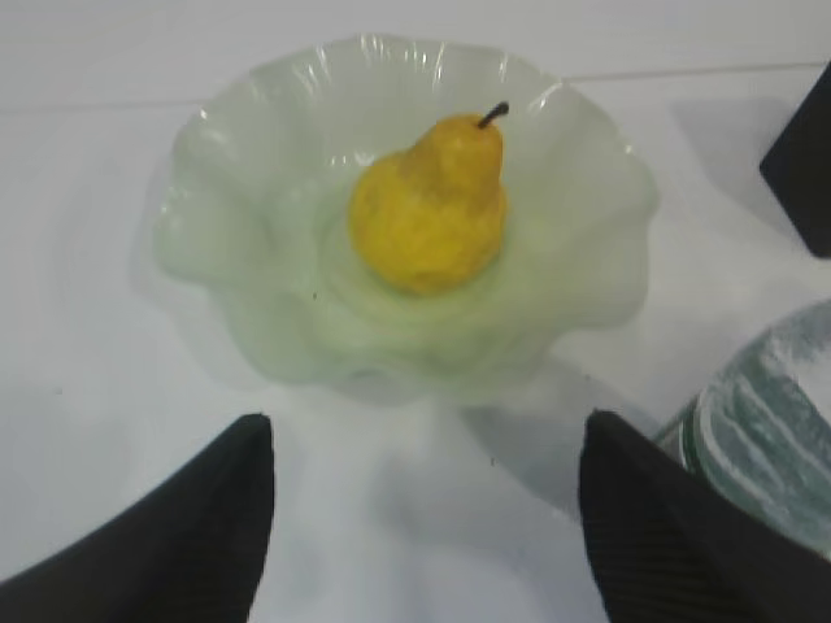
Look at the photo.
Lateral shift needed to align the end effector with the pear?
right 0.2 centimeters
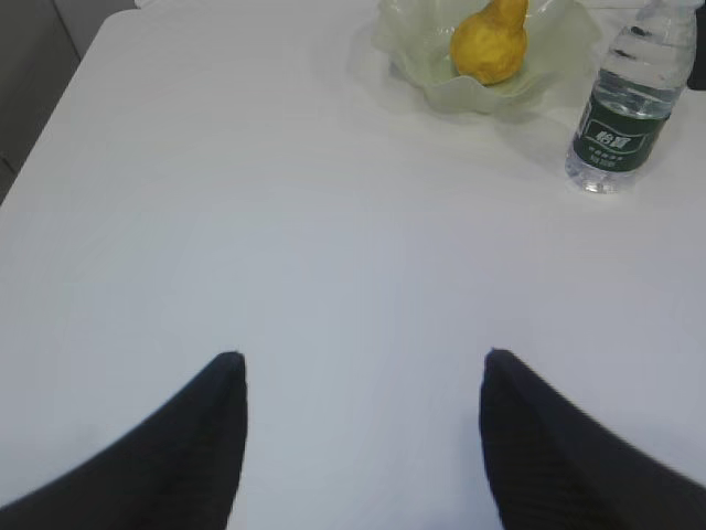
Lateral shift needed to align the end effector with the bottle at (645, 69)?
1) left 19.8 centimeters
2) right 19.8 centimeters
2
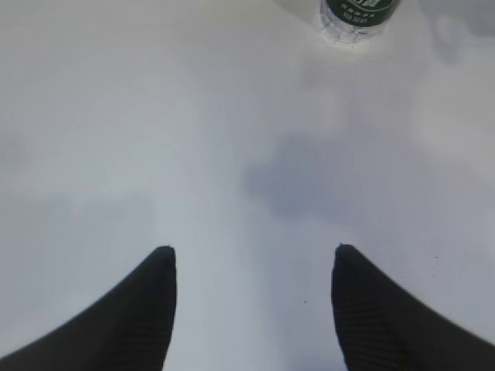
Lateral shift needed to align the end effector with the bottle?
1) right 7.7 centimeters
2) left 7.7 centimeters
1
